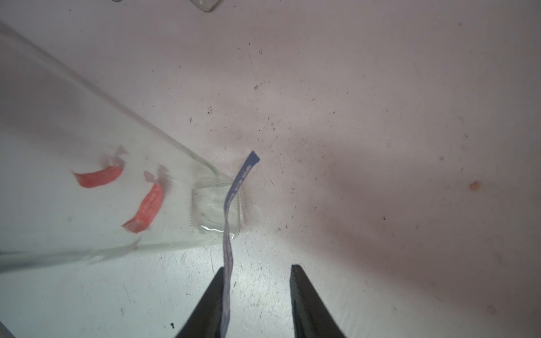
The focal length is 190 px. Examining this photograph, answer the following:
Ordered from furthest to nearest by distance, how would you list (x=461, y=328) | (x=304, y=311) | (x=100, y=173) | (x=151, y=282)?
(x=100, y=173) → (x=151, y=282) → (x=461, y=328) → (x=304, y=311)

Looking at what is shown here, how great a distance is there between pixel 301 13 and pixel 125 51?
0.218m

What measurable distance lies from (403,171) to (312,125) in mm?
80

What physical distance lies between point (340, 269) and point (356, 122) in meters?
0.116

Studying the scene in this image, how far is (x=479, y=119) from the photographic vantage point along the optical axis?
0.144 m

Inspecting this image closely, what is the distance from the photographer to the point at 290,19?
19.1 cm

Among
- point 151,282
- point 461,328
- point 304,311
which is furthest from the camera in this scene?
point 151,282

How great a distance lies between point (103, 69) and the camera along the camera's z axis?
247 millimetres

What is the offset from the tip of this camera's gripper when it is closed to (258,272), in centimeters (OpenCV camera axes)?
(-0.3, 3.6, 7.4)

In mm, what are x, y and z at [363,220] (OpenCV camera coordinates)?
(83, 39, 154)

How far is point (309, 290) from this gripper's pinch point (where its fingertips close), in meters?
0.028

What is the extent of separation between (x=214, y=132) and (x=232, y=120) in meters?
0.022

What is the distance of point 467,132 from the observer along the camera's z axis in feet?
0.474

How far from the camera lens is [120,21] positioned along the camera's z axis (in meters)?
0.250

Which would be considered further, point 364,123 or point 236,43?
point 236,43

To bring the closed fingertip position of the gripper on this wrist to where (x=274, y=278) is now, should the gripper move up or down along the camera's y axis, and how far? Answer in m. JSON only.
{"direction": "down", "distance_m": 0.039}

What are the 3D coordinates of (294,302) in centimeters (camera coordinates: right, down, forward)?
(1.6, 5.9, 8.9)

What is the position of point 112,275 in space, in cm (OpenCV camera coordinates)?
(-16.2, 10.9, 20.7)

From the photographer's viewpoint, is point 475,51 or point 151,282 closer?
point 475,51

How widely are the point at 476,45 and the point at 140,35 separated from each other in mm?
341

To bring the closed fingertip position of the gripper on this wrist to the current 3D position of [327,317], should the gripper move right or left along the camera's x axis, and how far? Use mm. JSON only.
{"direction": "right", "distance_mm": 22}

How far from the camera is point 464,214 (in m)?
0.139

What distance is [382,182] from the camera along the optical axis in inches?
6.07

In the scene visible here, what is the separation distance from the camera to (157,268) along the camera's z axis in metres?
0.194

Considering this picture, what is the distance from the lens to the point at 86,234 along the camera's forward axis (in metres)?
0.220

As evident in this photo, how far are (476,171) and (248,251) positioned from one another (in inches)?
7.37

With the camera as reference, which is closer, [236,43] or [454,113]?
[454,113]
